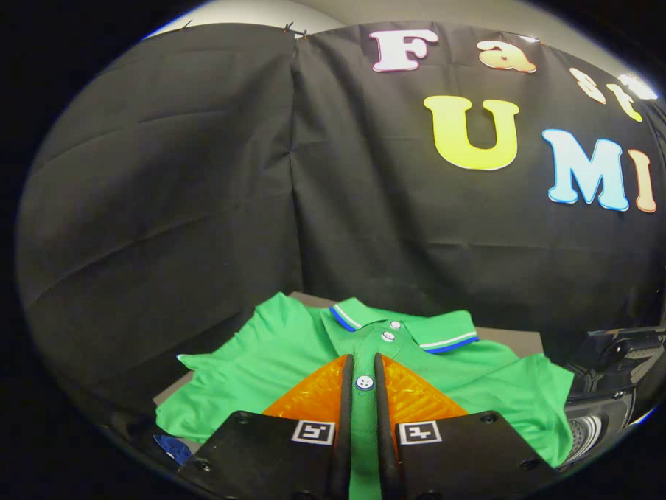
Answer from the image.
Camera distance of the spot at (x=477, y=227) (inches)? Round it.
27

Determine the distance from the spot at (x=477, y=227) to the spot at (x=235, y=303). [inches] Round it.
34

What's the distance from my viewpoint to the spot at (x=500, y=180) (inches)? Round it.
24

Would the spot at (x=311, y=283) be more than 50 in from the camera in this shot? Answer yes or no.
No

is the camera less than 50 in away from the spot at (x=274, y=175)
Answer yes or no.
Yes

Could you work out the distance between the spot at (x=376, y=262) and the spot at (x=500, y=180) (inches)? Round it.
22

